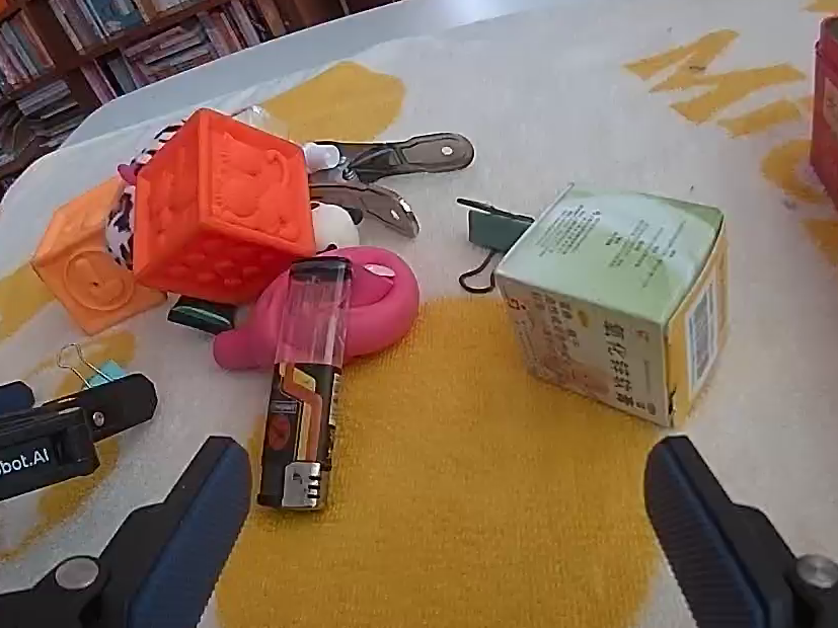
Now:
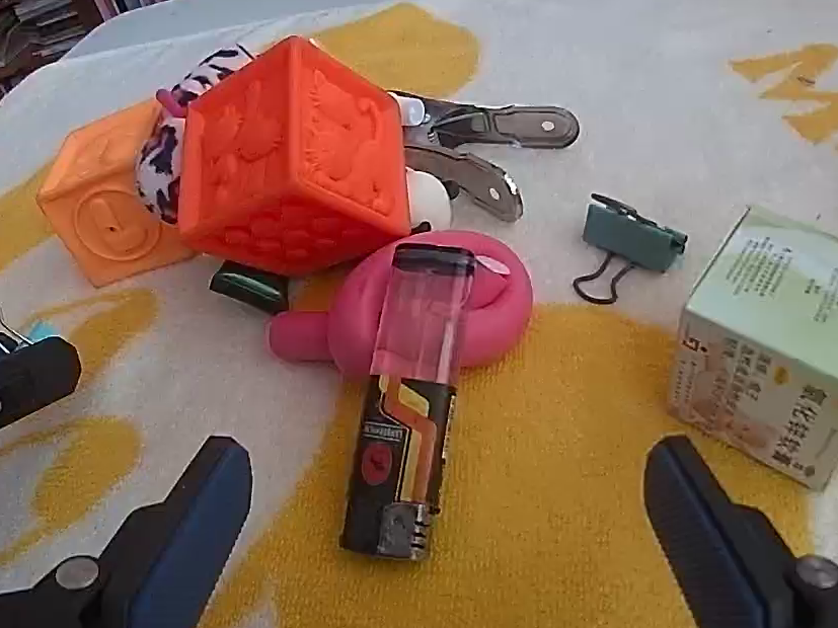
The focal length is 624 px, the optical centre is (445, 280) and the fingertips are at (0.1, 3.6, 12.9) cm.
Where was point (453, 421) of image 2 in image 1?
[342, 396]
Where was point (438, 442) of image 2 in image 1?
[325, 411]
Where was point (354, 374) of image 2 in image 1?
[268, 368]
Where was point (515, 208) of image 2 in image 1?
[411, 224]
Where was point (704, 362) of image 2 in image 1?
[529, 318]
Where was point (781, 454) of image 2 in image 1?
[622, 395]
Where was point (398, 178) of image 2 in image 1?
[304, 211]
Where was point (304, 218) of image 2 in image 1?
[224, 250]
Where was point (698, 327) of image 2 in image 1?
[512, 288]
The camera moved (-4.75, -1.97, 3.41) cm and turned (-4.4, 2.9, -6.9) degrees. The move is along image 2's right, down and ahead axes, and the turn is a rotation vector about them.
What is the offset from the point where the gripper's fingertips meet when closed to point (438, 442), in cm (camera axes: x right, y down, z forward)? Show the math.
Same point in image 1: (325, 411)
Lens distortion: small
Corrected for the turn = (325, 411) rotated by (4.4, -2.9, 6.9) degrees = (282, 346)
Disparity in x = 282 - 438 = -156 px
Pixels from centre = 282 - 445 = -163 px
Depth = (focal length * move right - pixels from centre * move ahead) / disparity = (624 * (-4.75) - (-163) * 3.41) / (-156) = (-2964 - (-555.83)) / (-156) = -2408.17 / (-156) = 15.4 cm
Right of the camera = (x - centre x) * depth / focal length = (438 - 445) * 15.4 / 624 = -0.2 cm
Down from the camera = (y - centre y) * depth / focal length = (442 - 280) * 15.4 / 624 = 4.0 cm
Offset = (right, down, depth) - fingertips = (-0.2, 4.0, 15.4) - (0.1, 3.6, 12.9) = (-0.3, 0.4, 2.5) cm
If I closed now, would that point be between the fingertips? no
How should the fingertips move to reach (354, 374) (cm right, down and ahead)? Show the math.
Same point in image 1: (268, 368)
Lens distortion: small
Corrected for the turn = (268, 368) rotated by (4.4, -2.9, 6.9) degrees = (228, 297)
Disparity in x = 228 - 354 = -126 px
Pixels from centre = 228 - 445 = -217 px
Depth = (focal length * move right - pixels from centre * move ahead) / disparity = (624 * (-4.75) - (-217) * 3.41) / (-126) = (-2964 - (-739.97)) / (-126) = -2224.03 / (-126) = 17.7 cm
Right of the camera = (x - centre x) * depth / focal length = (354 - 445) * 17.7 / 624 = -2.6 cm
Down from the camera = (y - centre y) * depth / focal length = (374 - 280) * 17.7 / 624 = 2.7 cm
Offset = (right, down, depth) - fingertips = (-2.6, 2.7, 17.7) - (0.1, 3.6, 12.9) = (-2.7, -0.9, 4.8) cm
If I closed now, would that point be between the fingertips? no
